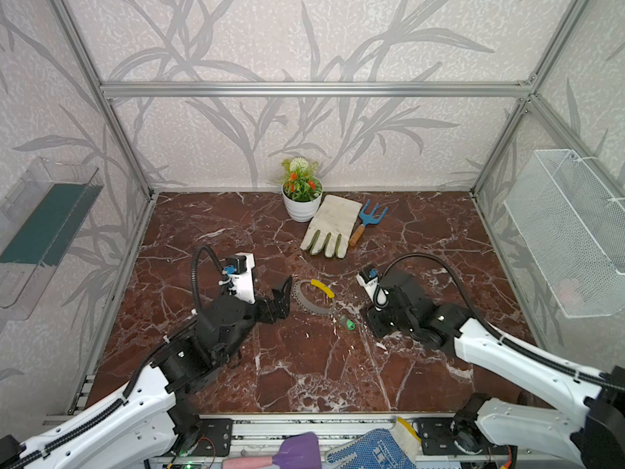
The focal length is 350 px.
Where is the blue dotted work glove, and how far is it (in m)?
(379, 465), 0.714 m
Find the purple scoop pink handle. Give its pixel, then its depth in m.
(299, 456), 0.723 m
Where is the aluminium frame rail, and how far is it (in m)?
(501, 90), 0.979 m
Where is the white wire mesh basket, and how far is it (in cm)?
(588, 266), 79.0 cm
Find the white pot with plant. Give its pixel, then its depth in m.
(302, 190), 1.034 m
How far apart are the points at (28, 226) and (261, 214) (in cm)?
63.3
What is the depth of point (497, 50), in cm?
91.4
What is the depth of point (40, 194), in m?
0.774
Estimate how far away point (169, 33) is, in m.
0.873
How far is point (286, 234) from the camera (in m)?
1.117
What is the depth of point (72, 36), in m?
0.840
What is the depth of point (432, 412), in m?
0.789
